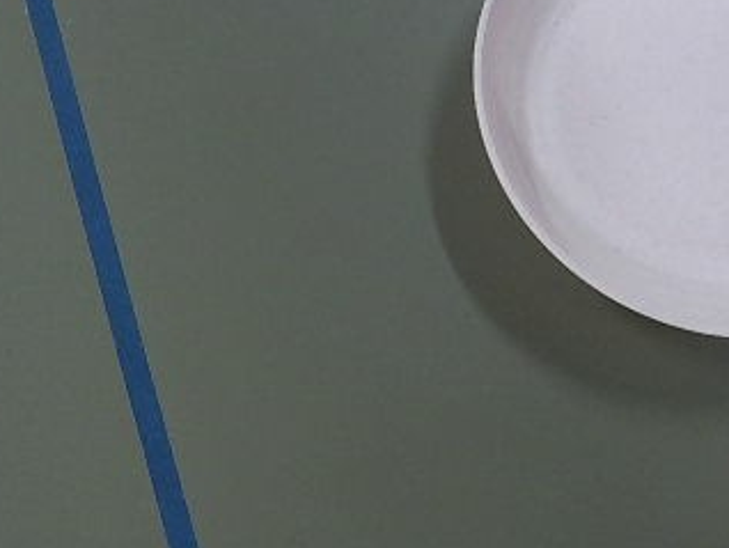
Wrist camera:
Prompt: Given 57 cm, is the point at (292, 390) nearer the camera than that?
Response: yep

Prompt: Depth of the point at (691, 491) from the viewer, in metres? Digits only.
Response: 0.394

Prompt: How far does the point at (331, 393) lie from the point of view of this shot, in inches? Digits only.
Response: 15.7

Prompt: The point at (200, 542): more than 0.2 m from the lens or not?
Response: yep

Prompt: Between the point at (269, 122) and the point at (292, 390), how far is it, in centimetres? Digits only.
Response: 10.8

